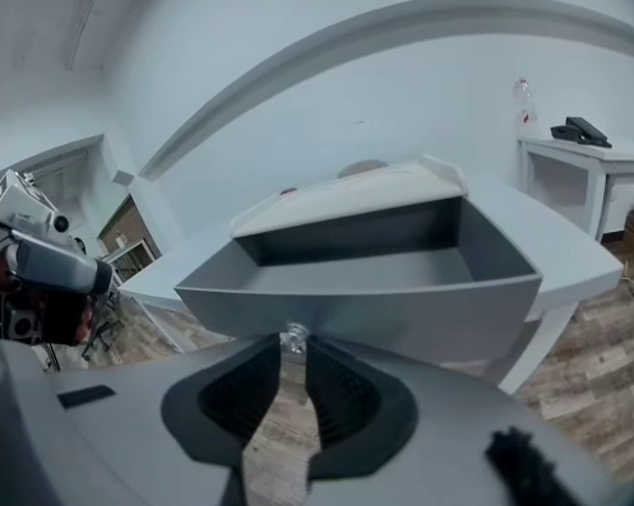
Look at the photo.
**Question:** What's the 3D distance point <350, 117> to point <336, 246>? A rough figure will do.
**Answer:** Looks like 100 centimetres.

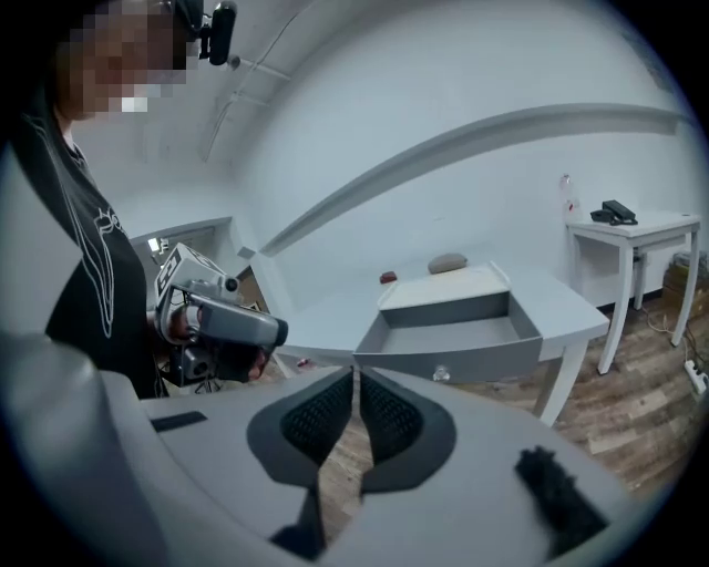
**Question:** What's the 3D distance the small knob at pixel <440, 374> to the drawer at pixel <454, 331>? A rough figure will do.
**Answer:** Looks like 11 centimetres.

